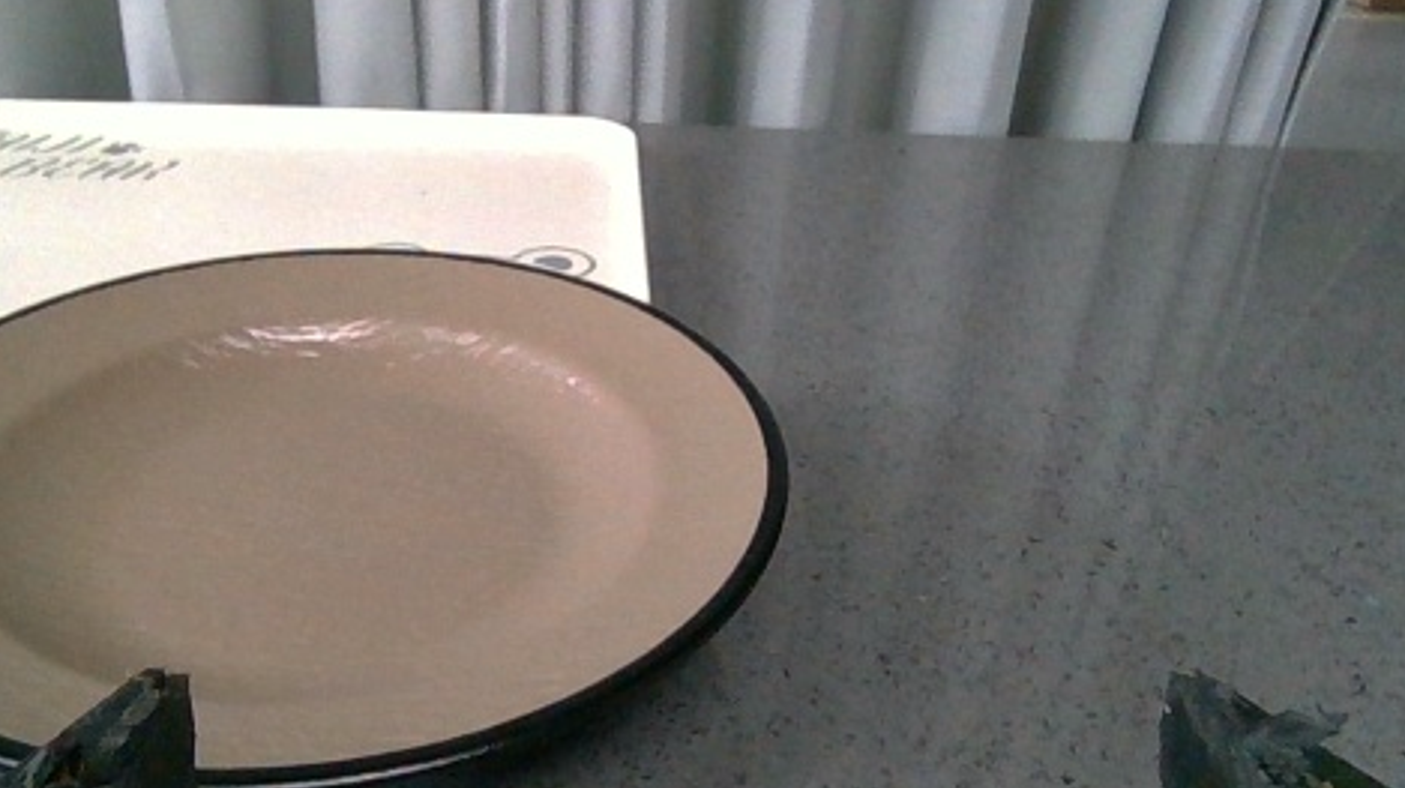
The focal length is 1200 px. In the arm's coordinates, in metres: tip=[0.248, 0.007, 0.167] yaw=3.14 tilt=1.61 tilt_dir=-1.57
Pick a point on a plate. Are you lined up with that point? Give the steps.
Plate: at (411, 501)
Where the gripper would land if lowered straight down: below the image
Gap right in the image: about -0.049 m
Gap up in the image: about 0.199 m
Image right, in the arm's axes = (cos(yaw), sin(yaw)) = (cos(3.14), sin(3.14)) = (-1.000, 0.002)
Image up, in the arm's axes = (-sin(yaw), cos(yaw)) = (-0.002, -1.000)
Move = gap right * image right + gap up * image up = -0.049 * (-1.000, 0.002) + 0.199 * (-0.002, -1.000) = (0.049, -0.199) m
Target = tip + move = (0.248, 0.007) + (0.049, -0.199) = (0.297, -0.192) m
Length of the move = sqrt(0.049^2 + (-0.199)^2) = 0.205 m
Lined up (within 0.02 m)? 0.205 >= 0.02, so no
